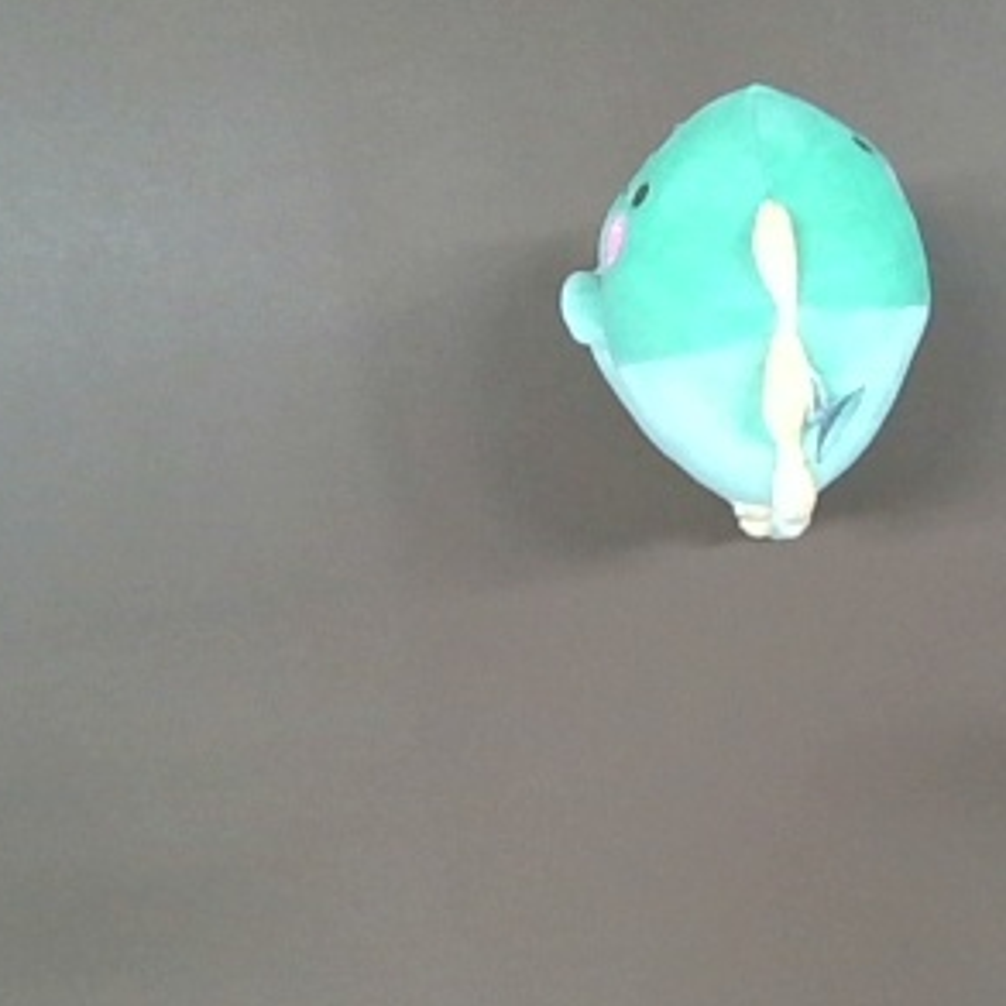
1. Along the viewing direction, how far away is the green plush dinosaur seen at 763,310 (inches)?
15.1
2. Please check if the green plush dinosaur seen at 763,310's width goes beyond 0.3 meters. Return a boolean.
False
